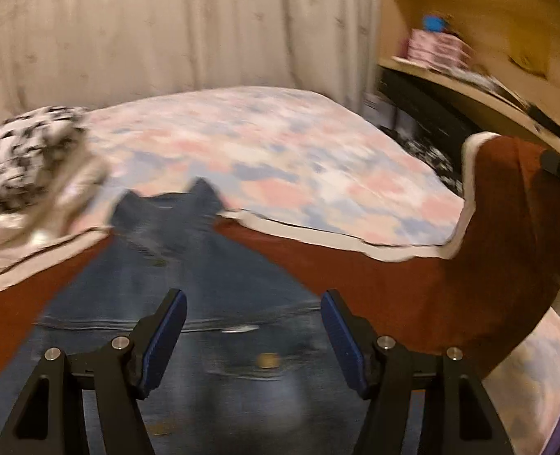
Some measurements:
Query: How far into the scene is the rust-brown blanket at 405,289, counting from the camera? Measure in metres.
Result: 0.301 metres.
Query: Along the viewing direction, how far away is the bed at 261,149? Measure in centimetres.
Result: 55.0 centimetres.
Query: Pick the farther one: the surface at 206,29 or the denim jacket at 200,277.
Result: The surface at 206,29.
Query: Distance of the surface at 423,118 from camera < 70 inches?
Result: Yes.
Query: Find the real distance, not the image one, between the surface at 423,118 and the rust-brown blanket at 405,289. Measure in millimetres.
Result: 1008 millimetres.
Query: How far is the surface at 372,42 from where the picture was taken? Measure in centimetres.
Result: 105.3 centimetres.
